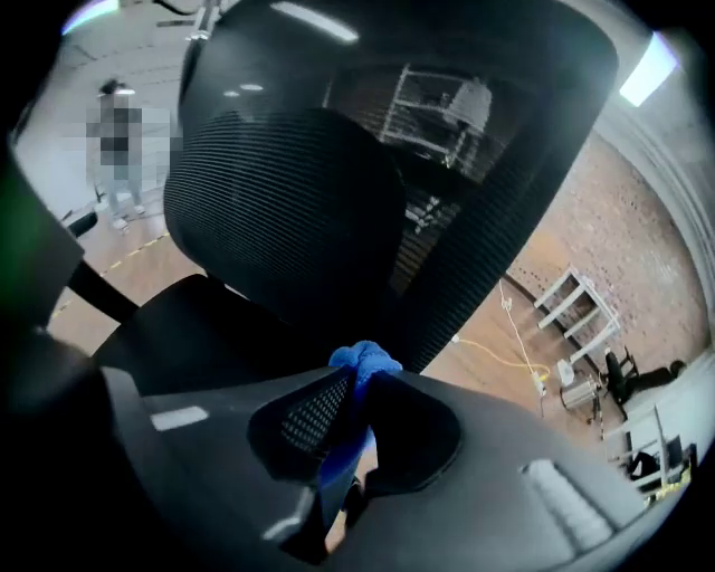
(1) How far away from the viewer does the spot at (356, 389) sit?
Options: 0.137 m | 0.066 m | 0.095 m | 0.198 m
Solution: 0.095 m
(2) Could you estimate how far the spot at (362, 389) is from the camera?
Options: 0.047 m | 0.380 m | 0.190 m | 0.095 m
Solution: 0.095 m
(3) please estimate depth for the spot at (334, 404)
Options: 0.280 m | 0.085 m | 0.154 m
Solution: 0.085 m
(4) Please compute the straight-line distance between the spot at (356, 389) and the spot at (362, 389). Answer in m.
Solution: 0.003 m
